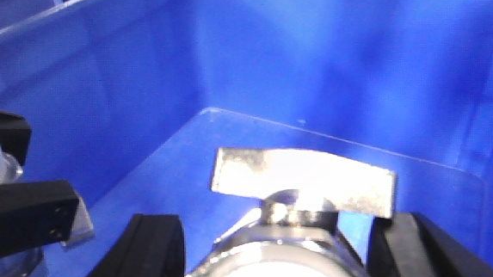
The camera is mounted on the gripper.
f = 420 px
If fog creeps into the image from the top edge, which of the metal valve or the flat butterfly handle is swallowed first? Return JSON.
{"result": "the flat butterfly handle"}

If the photo were flipped upside down, which of the metal valve or the flat butterfly handle would end up nearer the top edge? Return JSON.
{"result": "the metal valve"}

